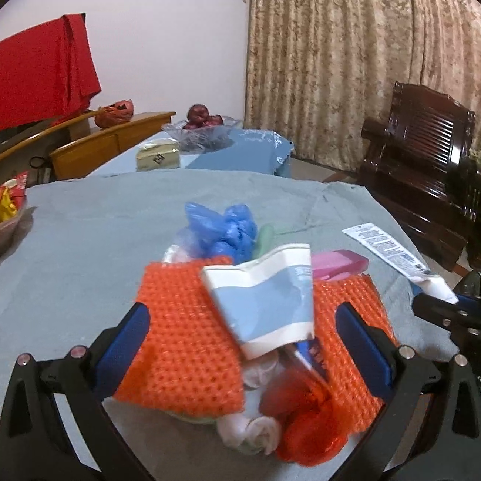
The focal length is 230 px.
Q: Find the pink packet. Give the pixel, then the depth in centimeters.
A: column 338, row 261, 20.9 cm
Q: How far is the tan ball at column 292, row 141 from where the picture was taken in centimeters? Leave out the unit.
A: Can't see any tan ball
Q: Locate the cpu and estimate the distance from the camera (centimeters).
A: Can't see any cpu
Q: Where in the image can you see the blue plastic bag?
A: column 220, row 226
Q: Give a pixel on a dark wooden chair, and its distance along the optical axis in centimeters.
A: column 423, row 148, 115.9 cm
